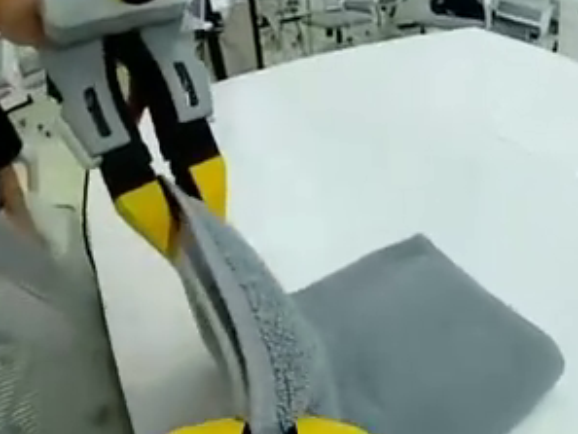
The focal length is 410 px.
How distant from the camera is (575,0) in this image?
1933 mm

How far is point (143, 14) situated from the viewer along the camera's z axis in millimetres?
176

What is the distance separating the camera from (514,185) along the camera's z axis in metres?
0.461

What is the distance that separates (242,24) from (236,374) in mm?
2555

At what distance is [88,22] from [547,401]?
38.0 cm

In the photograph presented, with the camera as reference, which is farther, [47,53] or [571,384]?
[571,384]

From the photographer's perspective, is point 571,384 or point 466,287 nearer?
point 571,384

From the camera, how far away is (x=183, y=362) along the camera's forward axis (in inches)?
12.74

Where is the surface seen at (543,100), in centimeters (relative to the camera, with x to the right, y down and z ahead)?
(49.4, -22.8, 66.4)

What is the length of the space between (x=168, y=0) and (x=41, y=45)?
7.3 centimetres

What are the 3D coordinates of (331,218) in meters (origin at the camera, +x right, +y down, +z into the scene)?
(0.047, 0.002, 0.453)

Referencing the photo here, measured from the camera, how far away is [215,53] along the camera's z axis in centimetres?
105.0

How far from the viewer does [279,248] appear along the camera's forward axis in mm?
424

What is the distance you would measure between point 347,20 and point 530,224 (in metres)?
2.908

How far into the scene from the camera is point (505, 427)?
241 millimetres

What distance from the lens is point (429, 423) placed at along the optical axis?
0.256m

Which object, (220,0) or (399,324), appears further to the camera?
(220,0)

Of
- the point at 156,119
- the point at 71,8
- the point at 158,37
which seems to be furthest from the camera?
the point at 156,119

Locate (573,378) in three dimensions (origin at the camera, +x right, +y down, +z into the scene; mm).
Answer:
(233, 125, 256)

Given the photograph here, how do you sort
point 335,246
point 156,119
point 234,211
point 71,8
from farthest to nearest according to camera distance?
point 234,211 → point 335,246 → point 156,119 → point 71,8

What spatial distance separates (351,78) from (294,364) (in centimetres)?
76.8

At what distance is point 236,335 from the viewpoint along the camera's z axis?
0.126m

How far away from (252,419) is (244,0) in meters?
2.417
